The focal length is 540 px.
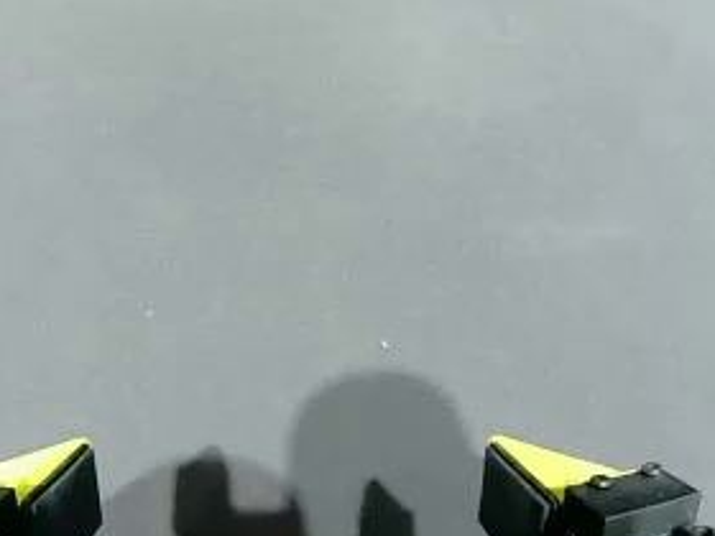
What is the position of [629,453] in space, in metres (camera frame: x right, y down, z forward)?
(0.127, 0.084, 0.217)

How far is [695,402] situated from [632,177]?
0.127m

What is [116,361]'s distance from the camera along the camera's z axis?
0.675ft

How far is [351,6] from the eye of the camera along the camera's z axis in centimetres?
30.0

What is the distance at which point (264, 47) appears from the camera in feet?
0.918

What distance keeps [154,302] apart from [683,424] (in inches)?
10.08

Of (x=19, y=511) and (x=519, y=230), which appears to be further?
(x=519, y=230)

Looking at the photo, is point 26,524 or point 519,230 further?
point 519,230

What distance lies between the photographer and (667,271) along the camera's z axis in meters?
0.256

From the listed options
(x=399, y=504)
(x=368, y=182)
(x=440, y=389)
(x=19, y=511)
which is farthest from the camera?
(x=368, y=182)

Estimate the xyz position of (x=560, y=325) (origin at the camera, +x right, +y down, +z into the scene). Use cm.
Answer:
(9.4, 2.6, 23.7)

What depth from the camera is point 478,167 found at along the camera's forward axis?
0.264 metres

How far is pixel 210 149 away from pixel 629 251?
0.218 meters

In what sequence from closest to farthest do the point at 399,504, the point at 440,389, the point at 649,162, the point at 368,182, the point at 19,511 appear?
the point at 19,511
the point at 399,504
the point at 440,389
the point at 368,182
the point at 649,162

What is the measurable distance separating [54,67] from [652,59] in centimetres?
39.0

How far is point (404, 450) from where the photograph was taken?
8.17 inches

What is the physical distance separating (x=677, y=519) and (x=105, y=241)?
0.765 feet

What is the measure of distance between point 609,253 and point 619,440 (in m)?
0.092

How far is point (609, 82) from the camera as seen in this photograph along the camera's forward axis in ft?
0.999

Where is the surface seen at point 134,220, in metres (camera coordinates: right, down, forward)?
(-0.101, -0.021, 0.231)

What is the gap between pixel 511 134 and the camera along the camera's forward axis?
0.275 meters

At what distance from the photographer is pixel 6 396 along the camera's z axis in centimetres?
19.2

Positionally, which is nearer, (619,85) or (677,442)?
(677,442)
